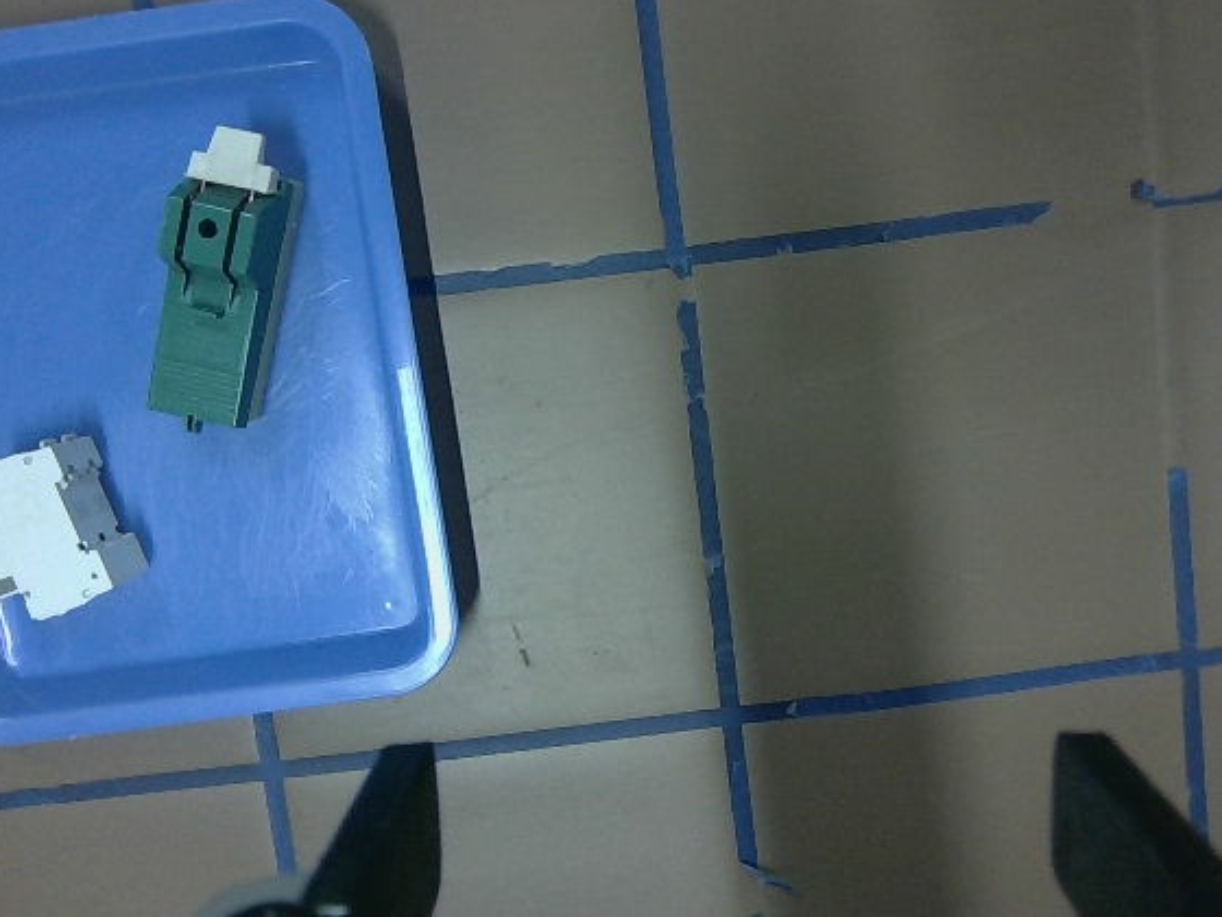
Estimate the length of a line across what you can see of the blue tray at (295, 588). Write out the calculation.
True size: about 33.5 cm
Edges: (117, 17), (212, 718)
Size in the image = sqrt((212 - 117)^2 + (718 - 17)^2) = 707 px
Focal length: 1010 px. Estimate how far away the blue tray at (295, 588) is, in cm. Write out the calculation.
Distance from the camera = focal length * true size / size in the image = 1010 * 33.5 / 707 = 47.9 cm
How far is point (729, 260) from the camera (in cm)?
50.0
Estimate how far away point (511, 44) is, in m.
0.487
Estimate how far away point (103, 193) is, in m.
0.490
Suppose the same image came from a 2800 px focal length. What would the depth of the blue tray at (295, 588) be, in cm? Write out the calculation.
Distance from the camera = focal length * true size / size in the image = 2800 * 33.5 / 707 = 132.7 cm
